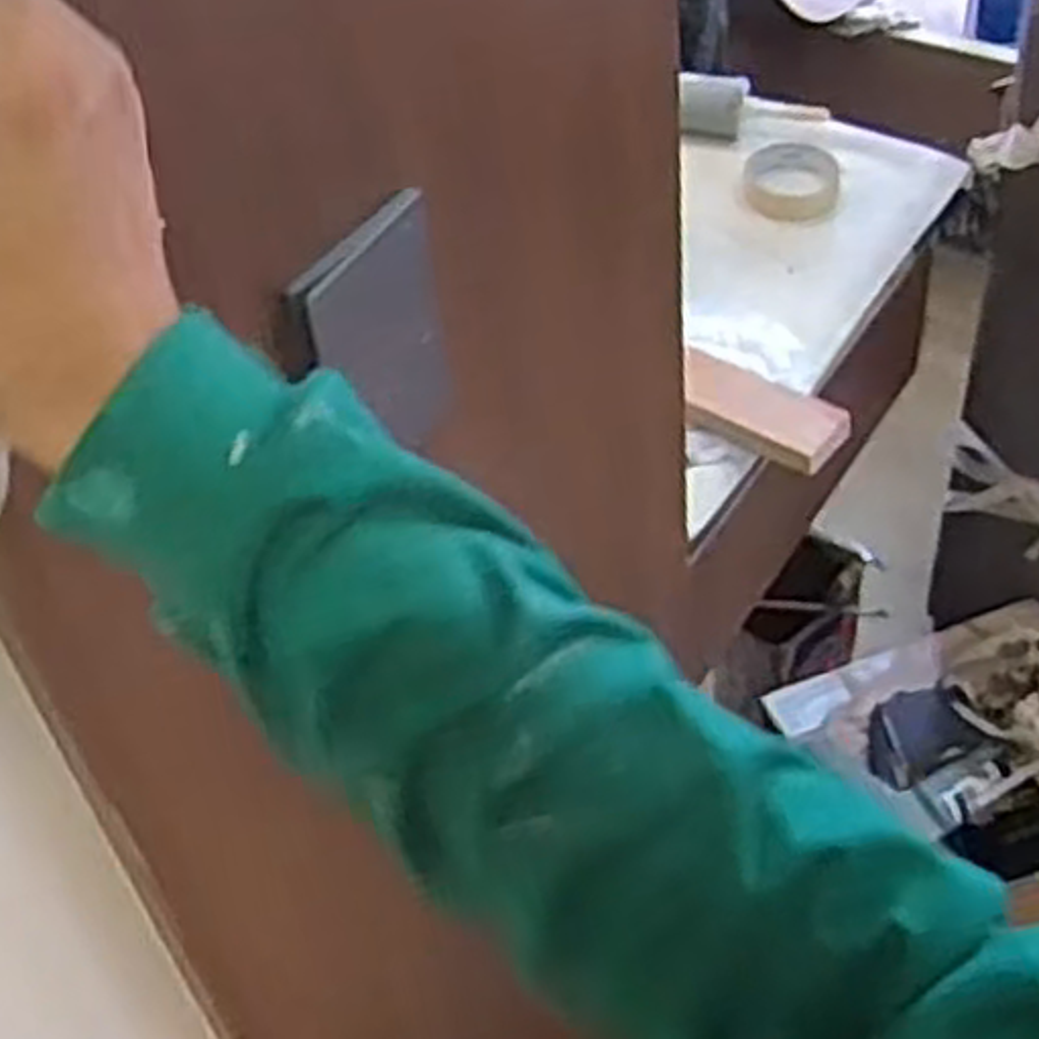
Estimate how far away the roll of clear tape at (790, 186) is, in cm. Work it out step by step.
Endpoints: (740, 181), (840, 181)
Physical span ~ 8.8 cm
Span in the image = 840 - 740 = 100 px
Focal length ~ 1450 px
Distance from the camera = focal length * physical span / span in the image = 1450 * 8.8 / 100 = 127.6 cm
